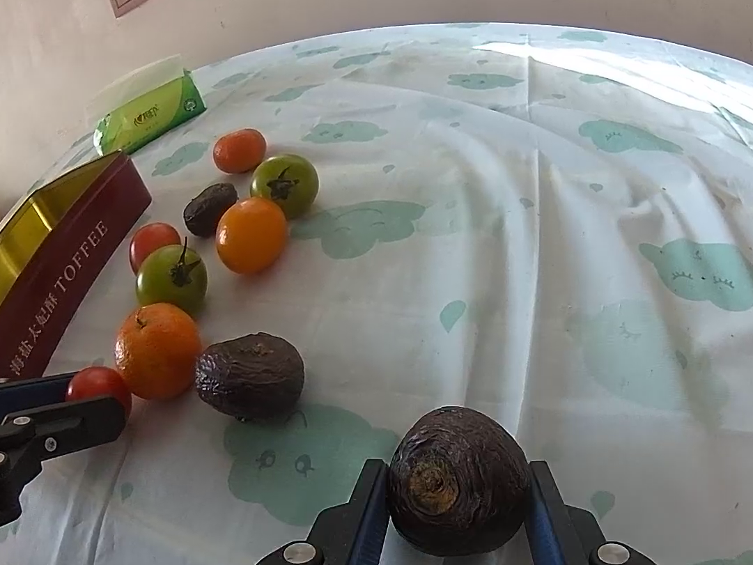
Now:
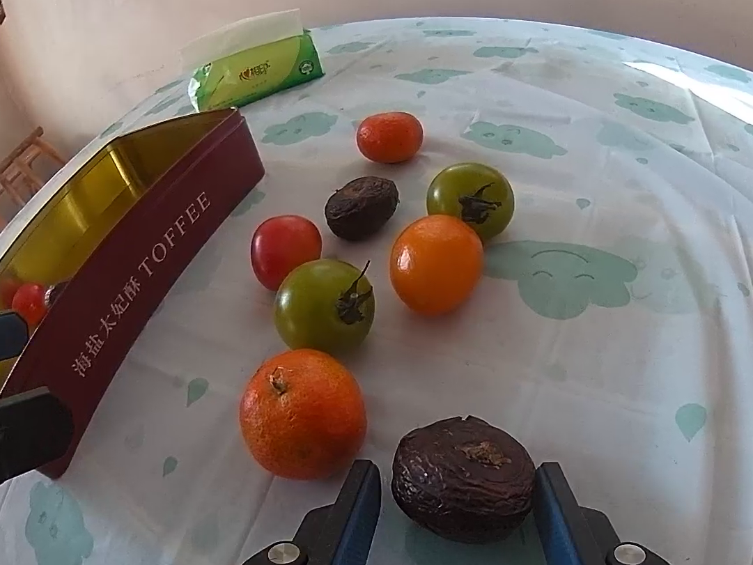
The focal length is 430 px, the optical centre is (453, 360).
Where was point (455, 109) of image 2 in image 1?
[303, 118]
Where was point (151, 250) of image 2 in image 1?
[63, 271]
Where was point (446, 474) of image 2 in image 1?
[224, 362]
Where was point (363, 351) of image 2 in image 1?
[203, 309]
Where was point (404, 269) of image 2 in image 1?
[223, 242]
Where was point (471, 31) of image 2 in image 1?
[338, 45]
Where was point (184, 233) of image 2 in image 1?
[88, 255]
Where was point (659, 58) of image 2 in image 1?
[510, 37]
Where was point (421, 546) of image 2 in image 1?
[233, 440]
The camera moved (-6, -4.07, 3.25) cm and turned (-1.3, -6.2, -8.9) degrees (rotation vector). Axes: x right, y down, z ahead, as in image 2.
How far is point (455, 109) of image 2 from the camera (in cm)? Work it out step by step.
Match in image 1: (303, 118)
Lens distortion: too large to triangulate
Depth by eye ≈ 27.0 cm
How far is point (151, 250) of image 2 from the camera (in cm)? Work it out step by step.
Match in image 1: (63, 271)
Lens distortion: too large to triangulate
Depth by eye ≈ 17.3 cm
